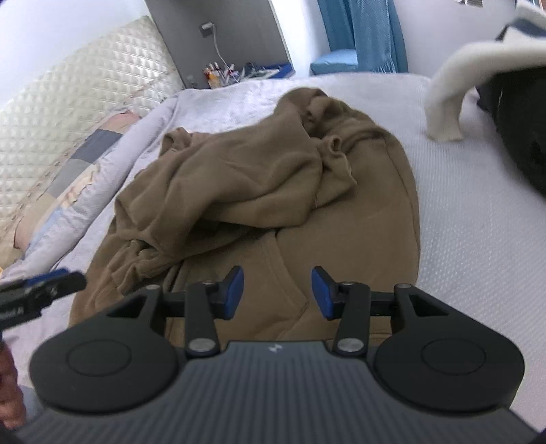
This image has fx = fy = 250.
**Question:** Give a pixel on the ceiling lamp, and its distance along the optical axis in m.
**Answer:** ceiling lamp not found

**Question:** Is it the case that pixel (473, 306) lies farther from the camera than pixel (310, 12)?
**Answer:** no

**Question:** Estimate how far from the lens the pale grey bed sheet located at (461, 222) is. Report lengths in m. Number only.
**Answer:** 0.236

**Question:** For this photo, is pixel (292, 169) or pixel (430, 224) closer to the camera?
**Answer:** pixel (430, 224)

